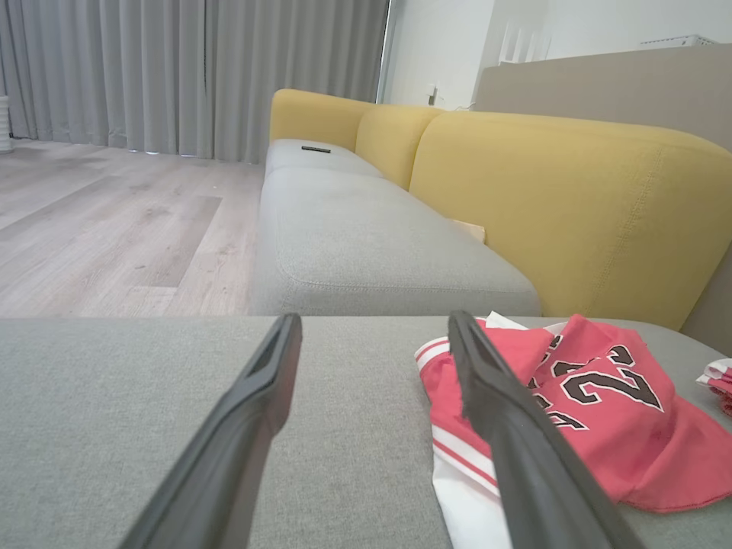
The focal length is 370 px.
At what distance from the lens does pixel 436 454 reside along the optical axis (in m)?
0.25

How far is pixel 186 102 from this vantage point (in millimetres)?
3222

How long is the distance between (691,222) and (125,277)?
1490 millimetres

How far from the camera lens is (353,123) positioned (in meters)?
2.73

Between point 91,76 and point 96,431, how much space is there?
3.80 metres

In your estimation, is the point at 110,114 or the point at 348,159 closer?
the point at 348,159

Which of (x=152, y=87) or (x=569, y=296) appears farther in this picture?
(x=152, y=87)

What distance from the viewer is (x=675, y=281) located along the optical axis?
2.340 ft

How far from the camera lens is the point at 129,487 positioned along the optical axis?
214mm

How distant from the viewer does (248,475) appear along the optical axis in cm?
6.5

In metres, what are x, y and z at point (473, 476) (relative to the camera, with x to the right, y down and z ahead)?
(0.069, 0.130, 0.231)

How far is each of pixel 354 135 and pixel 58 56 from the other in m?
2.43

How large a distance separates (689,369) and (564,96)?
108.8 cm

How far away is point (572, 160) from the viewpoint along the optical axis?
0.79 m

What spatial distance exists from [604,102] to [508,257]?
0.58 meters

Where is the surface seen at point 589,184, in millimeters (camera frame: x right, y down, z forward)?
(444, -178, 733)

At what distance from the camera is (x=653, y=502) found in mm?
244

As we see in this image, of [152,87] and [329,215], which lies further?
[152,87]

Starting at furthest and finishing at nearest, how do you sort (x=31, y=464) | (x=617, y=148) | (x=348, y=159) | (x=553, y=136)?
(x=348, y=159), (x=553, y=136), (x=617, y=148), (x=31, y=464)

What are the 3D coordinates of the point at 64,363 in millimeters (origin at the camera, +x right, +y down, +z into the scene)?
(-257, 76, 311)

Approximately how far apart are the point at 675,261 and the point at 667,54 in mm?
578

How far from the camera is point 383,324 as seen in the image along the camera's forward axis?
18.27 inches

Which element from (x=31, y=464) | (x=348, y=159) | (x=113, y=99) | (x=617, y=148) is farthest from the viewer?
(x=113, y=99)
